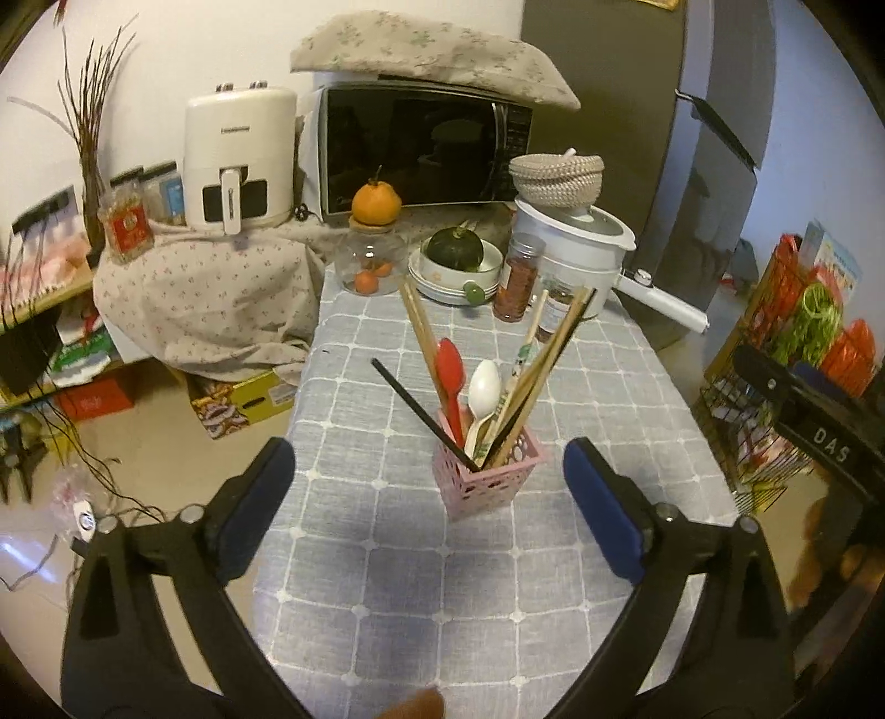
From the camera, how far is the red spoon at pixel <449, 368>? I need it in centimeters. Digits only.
25.2

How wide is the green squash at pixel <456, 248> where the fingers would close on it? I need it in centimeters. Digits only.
9.7

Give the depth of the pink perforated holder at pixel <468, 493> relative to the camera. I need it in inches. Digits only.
10.8

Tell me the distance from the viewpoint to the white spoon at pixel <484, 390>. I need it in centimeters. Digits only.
29.2

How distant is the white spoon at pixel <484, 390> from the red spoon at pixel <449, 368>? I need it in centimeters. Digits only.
5.6

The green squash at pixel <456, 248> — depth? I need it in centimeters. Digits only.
56.0

